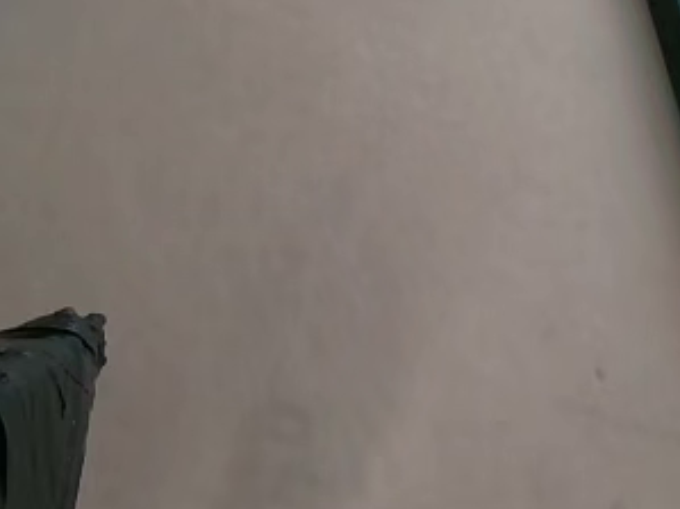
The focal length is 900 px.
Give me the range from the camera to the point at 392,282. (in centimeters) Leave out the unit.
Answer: 16.8
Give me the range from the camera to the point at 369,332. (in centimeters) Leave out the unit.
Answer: 16.2
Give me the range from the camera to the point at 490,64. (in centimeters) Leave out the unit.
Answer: 20.1
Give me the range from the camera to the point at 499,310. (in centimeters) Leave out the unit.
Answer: 16.9
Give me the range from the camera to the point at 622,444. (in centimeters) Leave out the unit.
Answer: 15.7
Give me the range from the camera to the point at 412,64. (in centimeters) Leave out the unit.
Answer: 19.8
